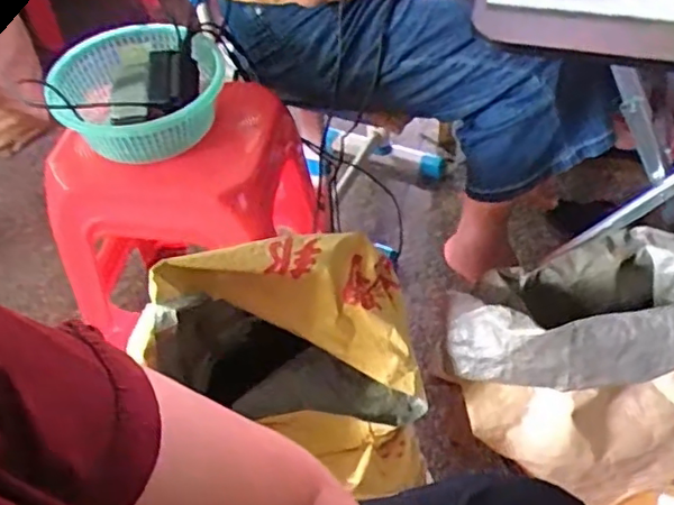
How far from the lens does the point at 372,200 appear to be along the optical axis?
155.1cm

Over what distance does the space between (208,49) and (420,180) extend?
0.723 metres

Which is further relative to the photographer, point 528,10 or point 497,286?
point 497,286

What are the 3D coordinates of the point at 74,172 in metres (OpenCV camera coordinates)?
(-0.368, -0.113, 0.943)

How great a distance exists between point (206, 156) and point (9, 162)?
1.029 m

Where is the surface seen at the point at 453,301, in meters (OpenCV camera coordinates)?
(0.176, 0.074, 1.020)

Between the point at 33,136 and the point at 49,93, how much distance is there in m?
0.994

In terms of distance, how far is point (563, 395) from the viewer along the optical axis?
3.073 ft

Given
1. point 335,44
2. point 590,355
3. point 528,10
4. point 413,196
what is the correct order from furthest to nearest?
point 413,196 → point 335,44 → point 590,355 → point 528,10

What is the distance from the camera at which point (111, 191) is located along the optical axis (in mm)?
937

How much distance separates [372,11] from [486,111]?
0.228 meters

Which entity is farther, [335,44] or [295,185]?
[295,185]

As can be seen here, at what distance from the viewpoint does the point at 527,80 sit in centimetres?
96.1

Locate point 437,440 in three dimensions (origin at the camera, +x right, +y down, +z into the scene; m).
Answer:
(0.178, 0.333, 1.189)

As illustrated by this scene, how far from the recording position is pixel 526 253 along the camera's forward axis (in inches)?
59.56

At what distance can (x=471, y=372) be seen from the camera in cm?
95.8

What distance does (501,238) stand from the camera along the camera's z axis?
118.9 cm

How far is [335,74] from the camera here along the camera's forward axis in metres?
1.030

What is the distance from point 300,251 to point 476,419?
36.9 centimetres

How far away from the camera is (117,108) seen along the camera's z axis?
2.990ft

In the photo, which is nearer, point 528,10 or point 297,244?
point 528,10

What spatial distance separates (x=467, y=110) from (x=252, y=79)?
370mm

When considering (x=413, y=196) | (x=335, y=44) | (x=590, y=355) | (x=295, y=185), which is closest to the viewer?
(x=590, y=355)
